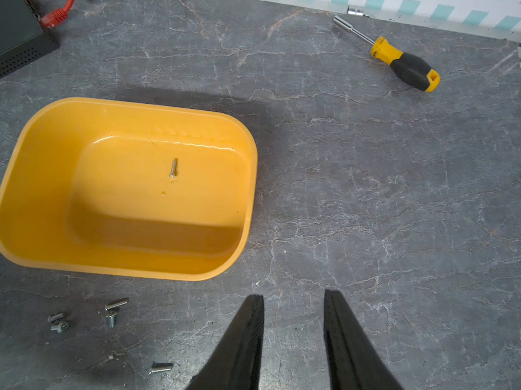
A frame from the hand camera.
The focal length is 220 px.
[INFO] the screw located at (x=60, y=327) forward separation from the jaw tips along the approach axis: 90 millimetres
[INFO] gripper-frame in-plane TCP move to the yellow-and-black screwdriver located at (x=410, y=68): Right 168 millimetres, up 84 millimetres
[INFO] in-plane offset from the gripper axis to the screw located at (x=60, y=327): Left 259 millimetres, down 154 millimetres
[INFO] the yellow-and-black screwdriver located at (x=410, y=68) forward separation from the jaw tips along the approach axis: 304 millimetres
